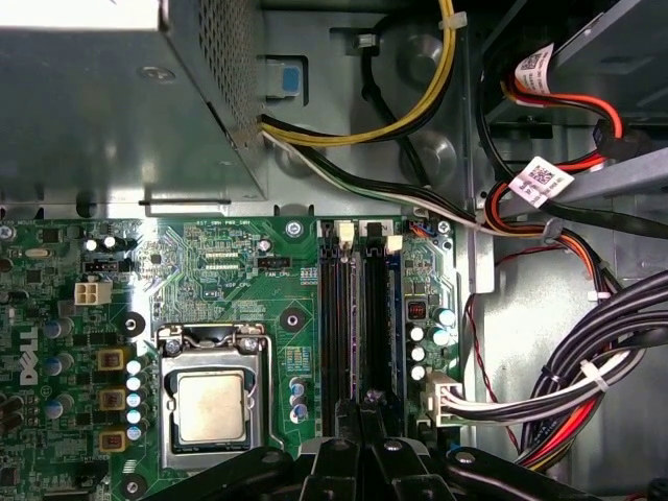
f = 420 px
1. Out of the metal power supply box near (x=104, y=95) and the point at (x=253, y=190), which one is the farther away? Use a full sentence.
Comparing how far the metal power supply box near (x=104, y=95) and the point at (x=253, y=190) are from the camera, the farther is the point at (x=253, y=190).
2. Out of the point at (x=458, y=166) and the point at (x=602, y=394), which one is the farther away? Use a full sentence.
Comparing how far the point at (x=458, y=166) and the point at (x=602, y=394) are from the camera, the farther is the point at (x=458, y=166).
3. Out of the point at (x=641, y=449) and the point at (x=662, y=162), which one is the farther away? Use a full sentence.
Comparing how far the point at (x=641, y=449) and the point at (x=662, y=162) are from the camera, the farther is the point at (x=641, y=449).
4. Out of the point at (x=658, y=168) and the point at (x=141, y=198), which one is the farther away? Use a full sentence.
Comparing how far the point at (x=658, y=168) and the point at (x=141, y=198) are from the camera, the farther is the point at (x=141, y=198).
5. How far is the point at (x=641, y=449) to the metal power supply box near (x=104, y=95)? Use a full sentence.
Between the point at (x=641, y=449) and the metal power supply box near (x=104, y=95), the distance is 29 cm.
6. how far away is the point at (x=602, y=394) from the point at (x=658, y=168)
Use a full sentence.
The real-world distance between the point at (x=658, y=168) and the point at (x=602, y=394) is approximately 9 cm.
